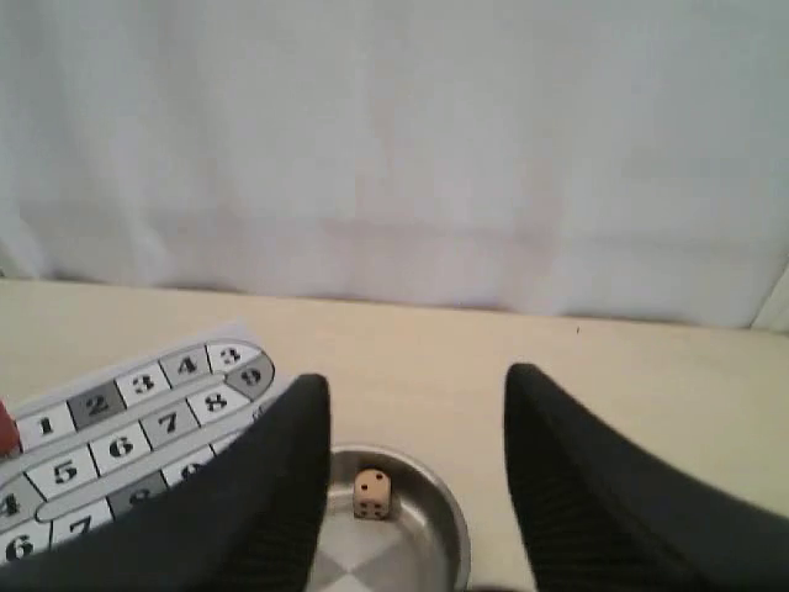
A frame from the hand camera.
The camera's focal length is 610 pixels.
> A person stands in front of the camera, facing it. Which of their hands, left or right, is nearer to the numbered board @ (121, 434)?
right
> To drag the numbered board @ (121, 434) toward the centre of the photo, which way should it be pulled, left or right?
right
